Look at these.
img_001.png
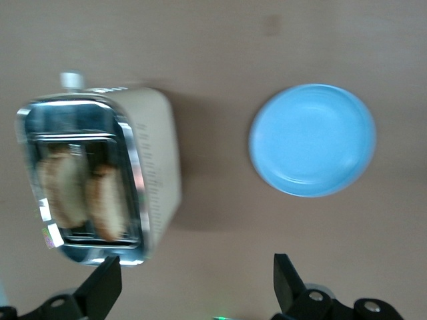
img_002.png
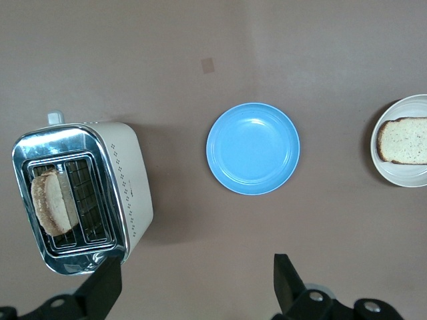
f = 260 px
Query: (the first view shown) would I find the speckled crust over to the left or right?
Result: left
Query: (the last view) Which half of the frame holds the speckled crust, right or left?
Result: right
